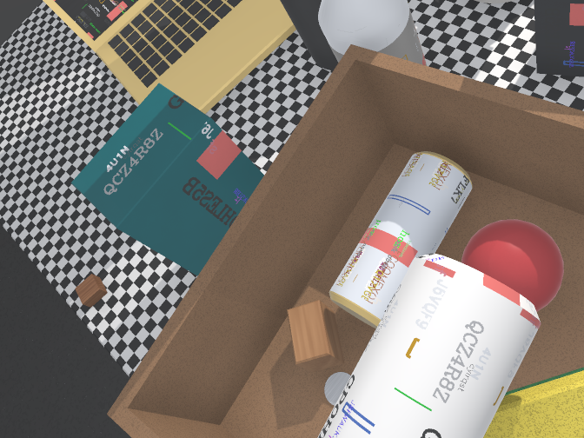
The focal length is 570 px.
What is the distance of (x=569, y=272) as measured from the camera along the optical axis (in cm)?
40.0

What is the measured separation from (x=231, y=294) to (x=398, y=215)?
0.434 ft

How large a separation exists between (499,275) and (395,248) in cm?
7.6

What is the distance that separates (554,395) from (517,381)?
0.11m

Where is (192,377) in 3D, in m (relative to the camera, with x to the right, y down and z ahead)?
(-0.070, 0.111, 0.404)

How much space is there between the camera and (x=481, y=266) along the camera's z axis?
0.37m

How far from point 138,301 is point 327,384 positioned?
0.688 feet

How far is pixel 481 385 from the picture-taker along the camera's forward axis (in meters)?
0.26

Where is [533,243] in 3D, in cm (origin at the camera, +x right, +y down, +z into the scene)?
(15.4, 1.6, 35.7)

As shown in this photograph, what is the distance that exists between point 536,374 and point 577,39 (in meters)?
0.25

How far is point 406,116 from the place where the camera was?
0.44 metres

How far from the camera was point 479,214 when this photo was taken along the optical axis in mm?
444

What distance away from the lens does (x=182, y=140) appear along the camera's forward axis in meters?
0.38

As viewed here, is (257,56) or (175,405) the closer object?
(175,405)

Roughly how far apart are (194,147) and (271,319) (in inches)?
6.09

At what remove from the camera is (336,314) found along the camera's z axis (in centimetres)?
45.8

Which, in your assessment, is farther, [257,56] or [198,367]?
[257,56]

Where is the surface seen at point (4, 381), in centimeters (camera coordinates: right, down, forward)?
(-89.3, 50.7, 182.0)

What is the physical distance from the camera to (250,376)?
0.47 meters

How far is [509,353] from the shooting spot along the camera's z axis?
10.37 inches
